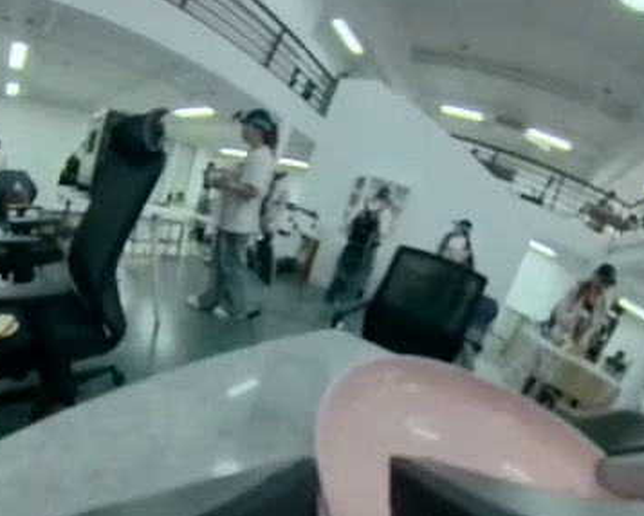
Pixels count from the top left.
depth to the spot at <412, 82> (feet): 20.8
estimated depth of the spot at <350, 284> (feet): 9.7
range to the spot at <578, 392> (feet): 3.4
true distance the spot at <383, 80> to the spot at <350, 284> (feet): 16.7
